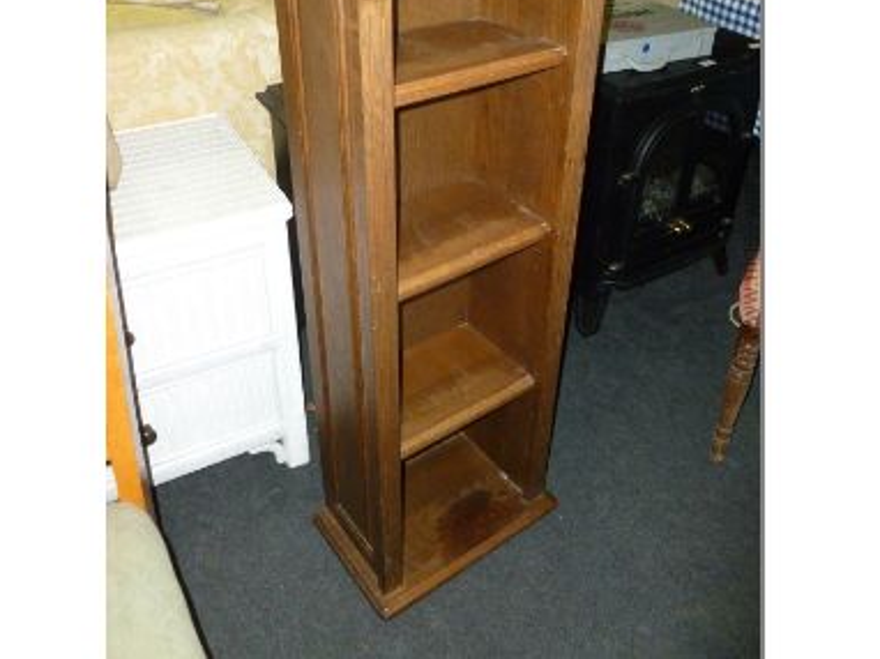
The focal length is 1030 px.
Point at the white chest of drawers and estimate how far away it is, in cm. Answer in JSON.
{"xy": [206, 296], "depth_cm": 195.1}
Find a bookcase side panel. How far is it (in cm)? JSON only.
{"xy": [337, 210], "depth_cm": 159.0}
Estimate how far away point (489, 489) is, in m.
2.164
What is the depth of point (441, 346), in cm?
205.3
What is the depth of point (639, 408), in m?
2.469
